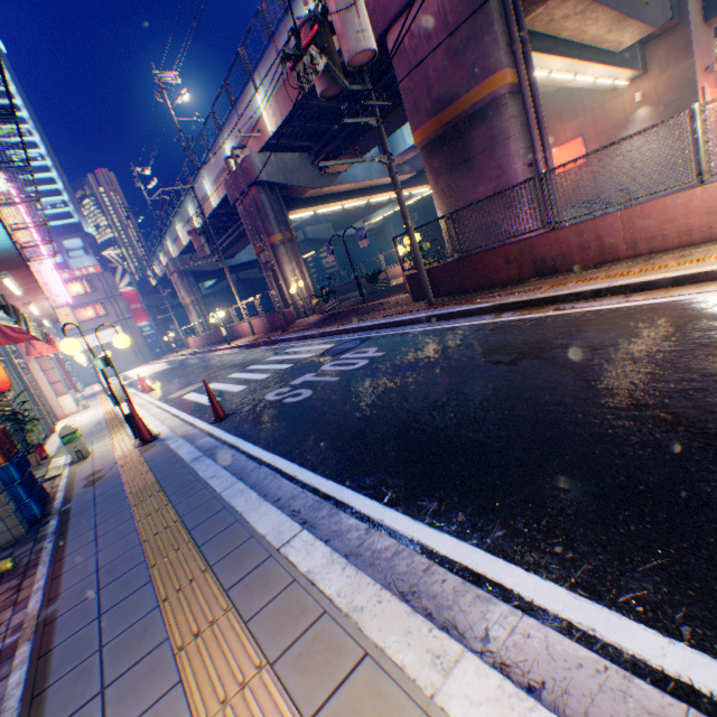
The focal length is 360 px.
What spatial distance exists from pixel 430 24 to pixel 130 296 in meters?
47.3

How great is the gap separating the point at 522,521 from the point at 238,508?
229 centimetres

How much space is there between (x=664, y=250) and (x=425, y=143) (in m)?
7.51

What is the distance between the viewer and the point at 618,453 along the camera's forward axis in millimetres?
2523

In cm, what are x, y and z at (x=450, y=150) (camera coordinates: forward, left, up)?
(1079, -278, 625)

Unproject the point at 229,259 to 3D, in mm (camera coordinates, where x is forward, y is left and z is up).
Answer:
(40406, 14584, 11175)

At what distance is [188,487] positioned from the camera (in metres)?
3.91

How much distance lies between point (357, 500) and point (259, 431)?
2.98 metres

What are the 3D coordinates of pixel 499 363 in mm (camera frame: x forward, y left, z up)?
(4918, -1929, -69)

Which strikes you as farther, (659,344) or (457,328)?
(457,328)

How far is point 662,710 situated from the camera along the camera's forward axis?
1.25 meters

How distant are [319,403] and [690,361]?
4.58 meters

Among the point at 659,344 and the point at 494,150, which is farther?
the point at 494,150

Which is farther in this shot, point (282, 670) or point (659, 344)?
point (659, 344)

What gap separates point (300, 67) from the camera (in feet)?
26.7

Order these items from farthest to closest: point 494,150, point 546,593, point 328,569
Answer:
point 494,150 > point 328,569 > point 546,593

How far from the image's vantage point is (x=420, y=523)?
2518mm

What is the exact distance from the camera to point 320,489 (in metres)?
3.39

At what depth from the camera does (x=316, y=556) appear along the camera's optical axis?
7.38 ft

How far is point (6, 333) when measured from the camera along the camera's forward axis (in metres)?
7.94

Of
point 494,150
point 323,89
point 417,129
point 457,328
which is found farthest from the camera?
point 417,129

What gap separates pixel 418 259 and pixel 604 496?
8784mm

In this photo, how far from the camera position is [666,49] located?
18219mm
